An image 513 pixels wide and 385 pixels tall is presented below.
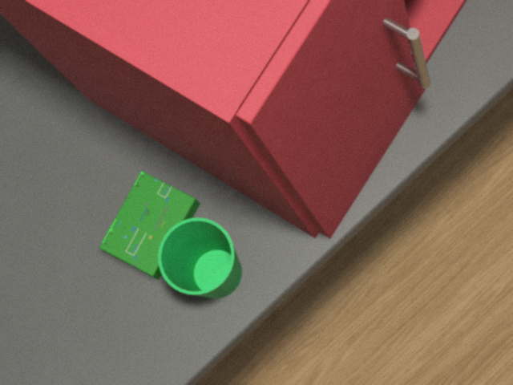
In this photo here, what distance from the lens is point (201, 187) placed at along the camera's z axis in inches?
65.32

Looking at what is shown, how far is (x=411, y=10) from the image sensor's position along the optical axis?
1646 millimetres

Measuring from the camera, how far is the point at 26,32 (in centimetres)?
144.0

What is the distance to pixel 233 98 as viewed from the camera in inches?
45.97

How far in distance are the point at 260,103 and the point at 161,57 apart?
0.291ft

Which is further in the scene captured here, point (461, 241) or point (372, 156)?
point (461, 241)

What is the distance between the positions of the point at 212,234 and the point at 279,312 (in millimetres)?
728

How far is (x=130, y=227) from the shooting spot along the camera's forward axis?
64.36 inches

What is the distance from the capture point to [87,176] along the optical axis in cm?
168.5

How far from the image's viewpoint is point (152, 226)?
1630 mm

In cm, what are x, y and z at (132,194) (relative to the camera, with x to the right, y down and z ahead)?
(-13.3, 0.2, 164.2)

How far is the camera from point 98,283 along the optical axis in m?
1.656

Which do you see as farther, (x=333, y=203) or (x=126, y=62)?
(x=333, y=203)

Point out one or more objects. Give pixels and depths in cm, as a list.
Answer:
- cup (199, 259): 163.8 cm

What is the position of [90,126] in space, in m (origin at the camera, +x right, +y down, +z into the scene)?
(-0.185, -0.074, 1.697)

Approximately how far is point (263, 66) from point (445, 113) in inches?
19.70

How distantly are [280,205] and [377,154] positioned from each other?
138 millimetres
